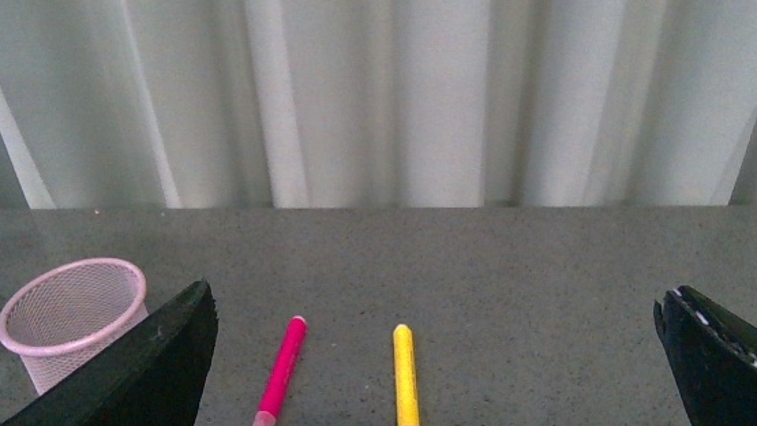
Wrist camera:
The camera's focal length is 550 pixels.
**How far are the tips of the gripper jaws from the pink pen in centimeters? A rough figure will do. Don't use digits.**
thirty-five centimetres

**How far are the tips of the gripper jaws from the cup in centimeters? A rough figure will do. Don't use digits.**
thirty-seven centimetres

